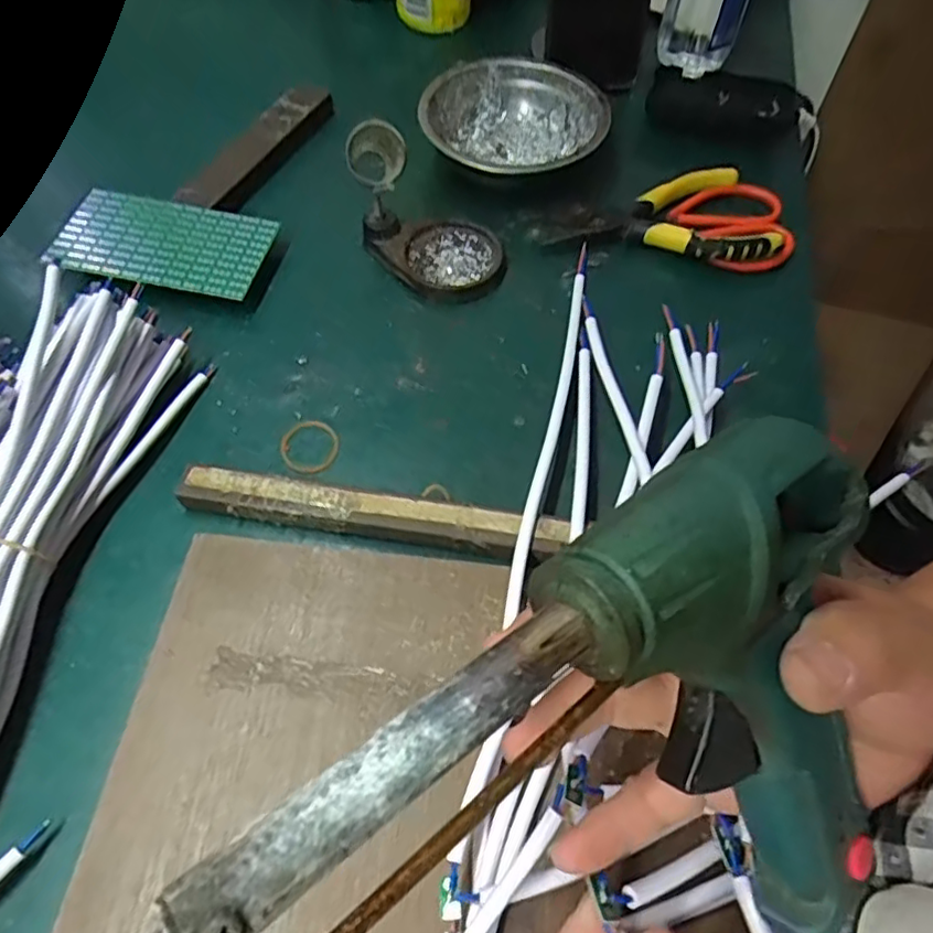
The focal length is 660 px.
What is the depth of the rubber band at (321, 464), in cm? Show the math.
Opposite edges: (279, 447), (340, 447)
Real size ~ 3.3 cm
Size in the image = 340 - 279 = 61 px
Depth = focal length * real size / size in the image = 660 * 3.3 / 61 = 35.7 cm
